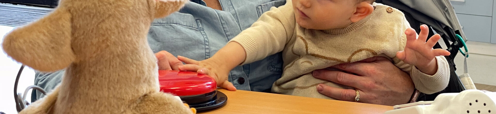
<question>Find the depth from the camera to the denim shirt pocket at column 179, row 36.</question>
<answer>1136 mm.</answer>
